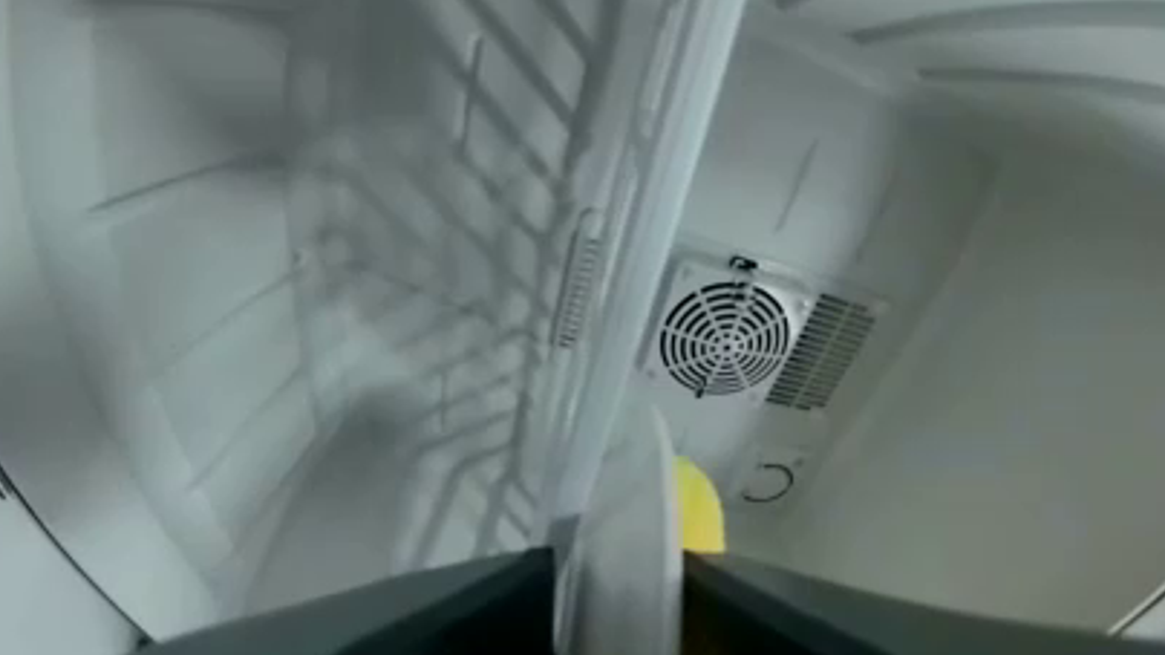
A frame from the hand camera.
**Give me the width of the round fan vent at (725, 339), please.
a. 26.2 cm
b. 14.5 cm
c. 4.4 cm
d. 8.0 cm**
d.

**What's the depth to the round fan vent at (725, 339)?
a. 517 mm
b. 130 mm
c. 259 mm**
c.

